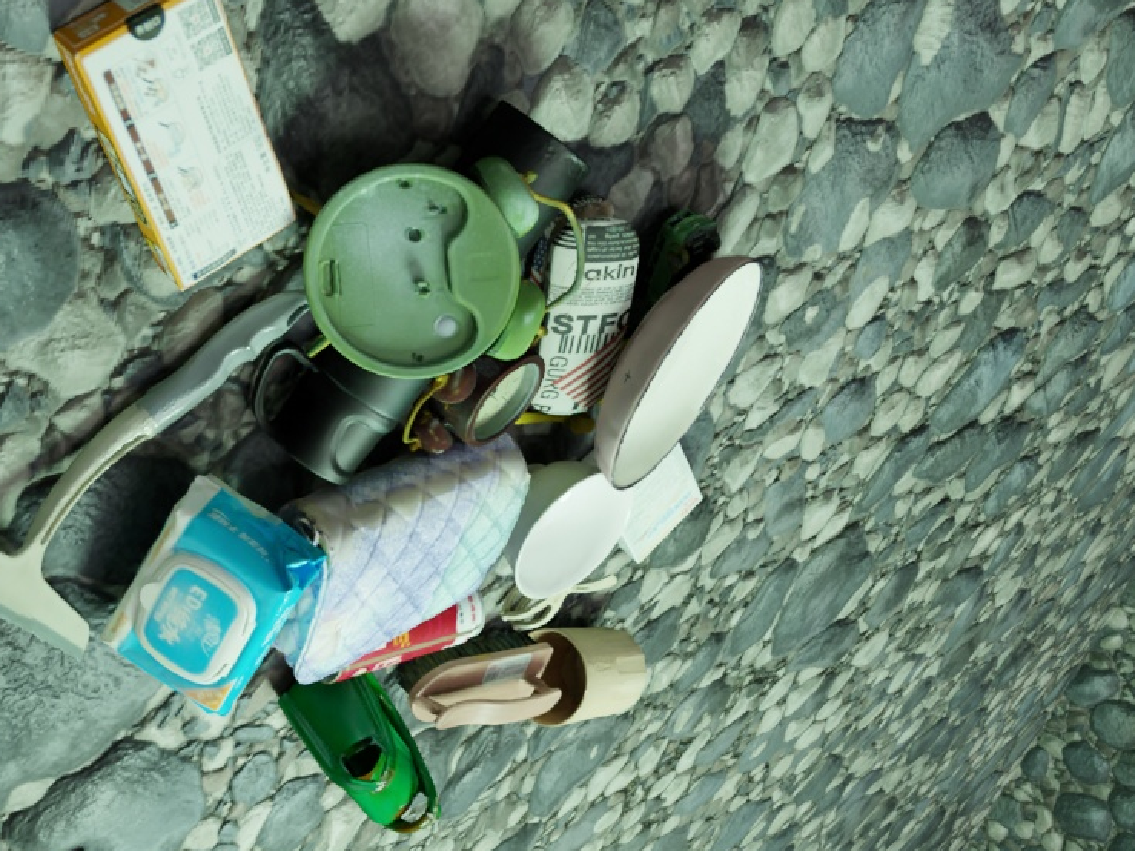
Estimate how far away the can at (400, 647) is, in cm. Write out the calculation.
Edges: (331, 682), (480, 598)
Real size across the line of sight ~ 12.4 cm
Size in pixels = sqrt((480 - 331)**2 + (682 - 598)**2) = 171 px
Focal length ~ 1410 px
Depth = focal length * real size / size in pixels = 1410 * 12.4 / 171 = 102.2 cm
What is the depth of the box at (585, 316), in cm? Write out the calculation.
Edges: (590, 215), (576, 414)
Real size across the line of sight ~ 13.7 cm
Size in pixels = sqrt((590 - 576)**2 + (414 - 215)**2) = 199 px
Depth = focal length * real size / size in pixels = 1410 * 13.7 / 199 = 97.1 cm
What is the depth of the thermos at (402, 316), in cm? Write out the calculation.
Edges: (498, 104), (368, 466)
Real size across the line of sight ~ 22.9 cm
Size in pixels = sqrt((498 - 368)**2 + (466 - 104)**2) = 385 px
Depth = focal length * real size / size in pixels = 1410 * 22.9 / 385 = 83.9 cm
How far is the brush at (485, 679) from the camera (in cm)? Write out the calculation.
Edges: (416, 719), (560, 688)
Real size across the line of sight ~ 12.1 cm
Size in pixels = sqrt((560 - 416)**2 + (719 - 688)**2) = 147 px
Depth = focal length * real size / size in pixels = 1410 * 12.1 / 147 = 116.1 cm
